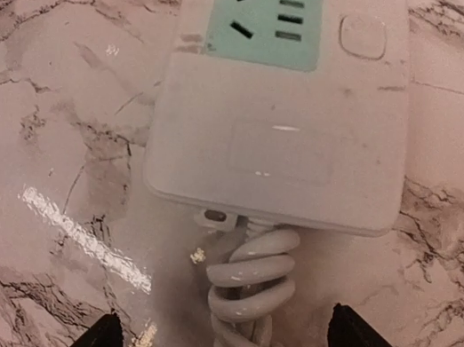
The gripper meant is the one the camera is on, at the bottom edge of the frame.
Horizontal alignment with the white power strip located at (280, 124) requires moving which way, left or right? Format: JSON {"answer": "right"}
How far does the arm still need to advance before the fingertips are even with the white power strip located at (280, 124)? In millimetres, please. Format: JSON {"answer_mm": 19}
